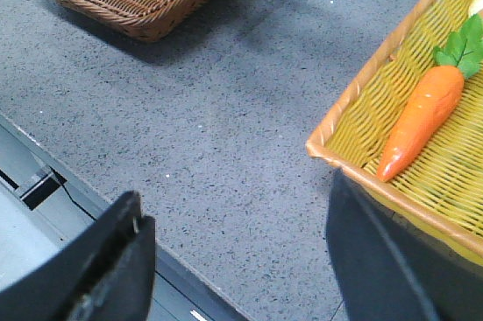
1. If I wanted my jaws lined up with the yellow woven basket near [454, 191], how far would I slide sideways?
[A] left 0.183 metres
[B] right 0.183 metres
B
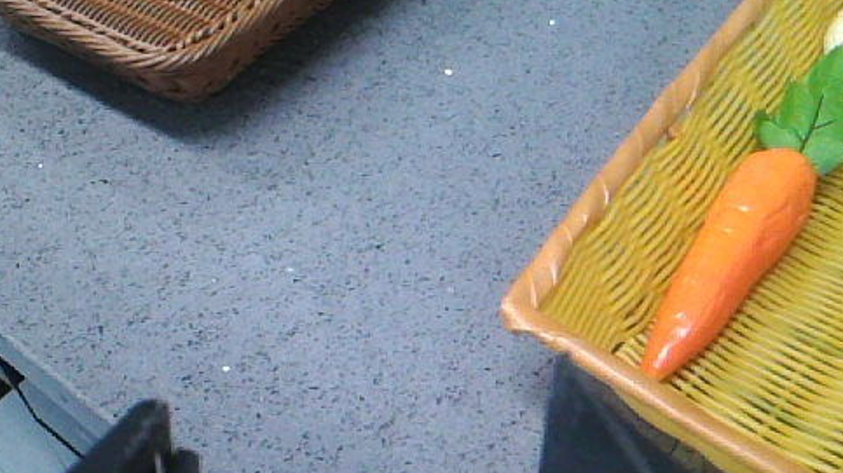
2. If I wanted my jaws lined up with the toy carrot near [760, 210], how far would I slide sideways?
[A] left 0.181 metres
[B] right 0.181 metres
B
